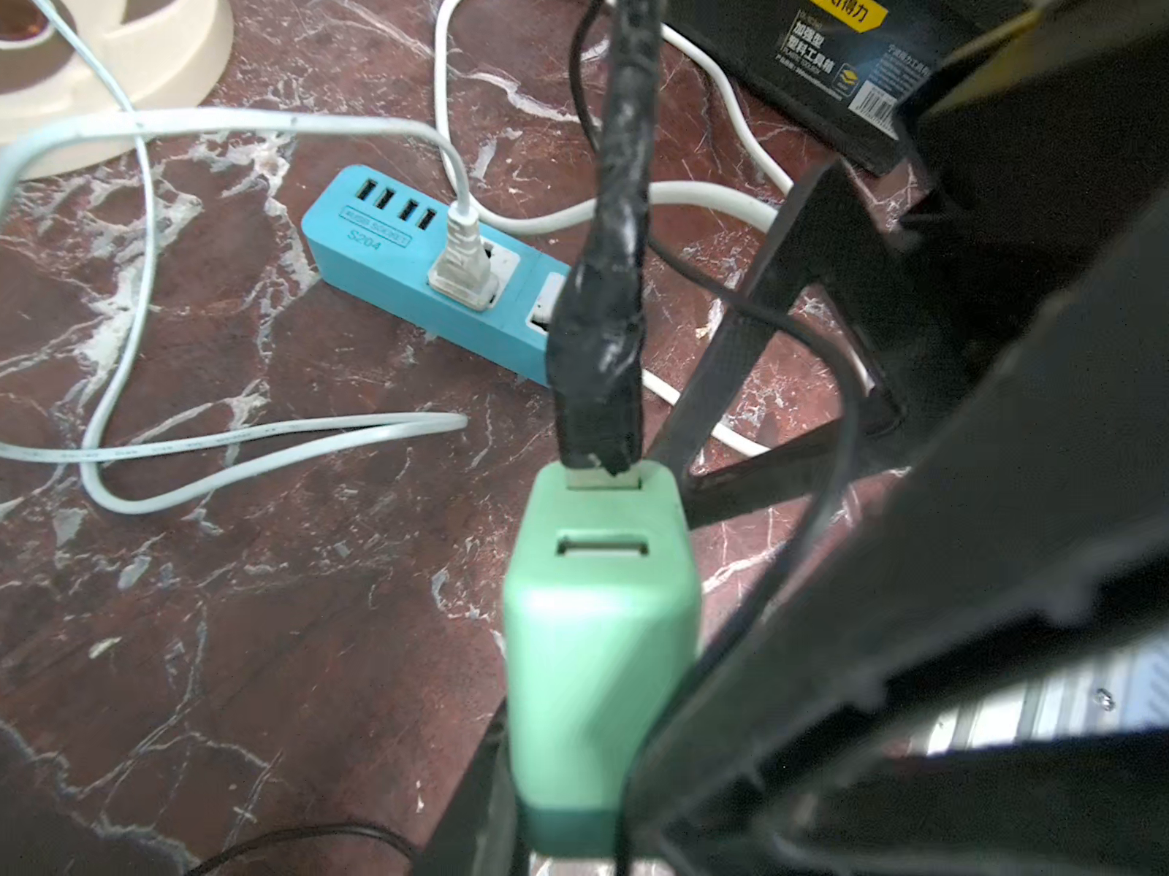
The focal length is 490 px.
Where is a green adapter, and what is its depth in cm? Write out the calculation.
Pixel: (603, 600)
Edges: (507, 661), (694, 658)
Size in the image = √((694 − 507)² + (661 − 658)²) = 187 px
Physical size ≈ 2.2 cm
Depth = focal length × physical size / size in the image = 490 × 2.2 / 187 = 5.8 cm
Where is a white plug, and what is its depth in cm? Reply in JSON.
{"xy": [462, 278], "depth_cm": 21.9}
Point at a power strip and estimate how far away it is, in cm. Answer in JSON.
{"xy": [375, 226], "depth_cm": 23.3}
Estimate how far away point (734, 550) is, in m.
0.250
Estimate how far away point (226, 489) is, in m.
0.209
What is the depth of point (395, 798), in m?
0.187
